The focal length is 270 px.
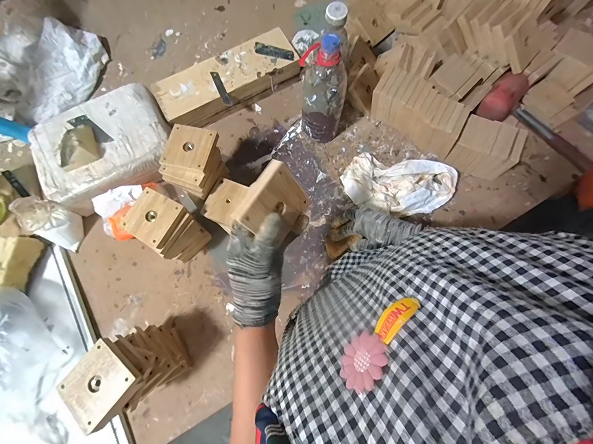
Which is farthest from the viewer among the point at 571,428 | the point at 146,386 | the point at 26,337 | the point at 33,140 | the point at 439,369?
the point at 33,140

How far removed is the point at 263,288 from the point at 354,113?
53.7cm

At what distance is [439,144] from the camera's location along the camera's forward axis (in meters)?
0.589

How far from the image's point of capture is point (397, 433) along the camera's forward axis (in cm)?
14.3

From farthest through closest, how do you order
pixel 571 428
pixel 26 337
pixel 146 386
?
pixel 26 337 → pixel 146 386 → pixel 571 428

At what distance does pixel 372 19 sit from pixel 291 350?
0.831 m

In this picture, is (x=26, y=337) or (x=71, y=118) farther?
(x=71, y=118)

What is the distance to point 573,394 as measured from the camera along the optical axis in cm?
11.1

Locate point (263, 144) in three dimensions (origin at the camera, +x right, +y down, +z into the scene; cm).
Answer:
(-8.0, -18.9, 65.5)

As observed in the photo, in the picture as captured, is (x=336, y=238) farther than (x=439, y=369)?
Yes

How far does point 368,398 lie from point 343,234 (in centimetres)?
35.7

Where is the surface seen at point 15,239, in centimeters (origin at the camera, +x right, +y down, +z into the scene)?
(-55.8, 3.5, 53.0)

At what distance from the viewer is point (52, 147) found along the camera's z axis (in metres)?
0.552

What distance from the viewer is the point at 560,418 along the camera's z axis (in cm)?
10.7

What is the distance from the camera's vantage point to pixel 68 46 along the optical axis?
2.216 ft

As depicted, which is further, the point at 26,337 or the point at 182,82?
the point at 182,82

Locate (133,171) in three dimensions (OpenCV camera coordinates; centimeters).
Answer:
(-33.7, -10.5, 55.0)

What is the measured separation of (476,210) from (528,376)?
55.5cm

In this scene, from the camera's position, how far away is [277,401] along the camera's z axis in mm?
212

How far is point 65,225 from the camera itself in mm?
564

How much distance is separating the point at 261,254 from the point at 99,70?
0.765 metres

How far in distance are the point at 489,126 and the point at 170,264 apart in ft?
2.422

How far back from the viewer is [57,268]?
0.579 metres
